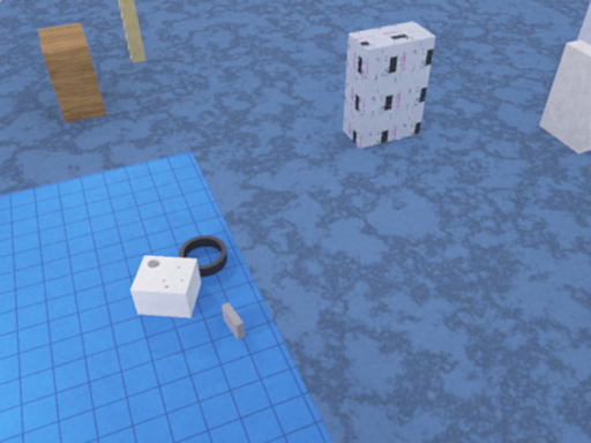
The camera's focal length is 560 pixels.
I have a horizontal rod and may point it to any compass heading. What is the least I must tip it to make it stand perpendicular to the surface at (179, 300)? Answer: 0 deg
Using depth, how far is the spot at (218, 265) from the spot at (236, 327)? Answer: 17 cm
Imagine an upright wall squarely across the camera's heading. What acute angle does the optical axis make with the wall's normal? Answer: 42 deg
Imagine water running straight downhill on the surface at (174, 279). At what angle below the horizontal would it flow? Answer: 0 deg
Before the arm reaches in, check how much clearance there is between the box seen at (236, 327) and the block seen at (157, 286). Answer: 6 cm
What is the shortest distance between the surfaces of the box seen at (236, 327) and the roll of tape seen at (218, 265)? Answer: 11 cm
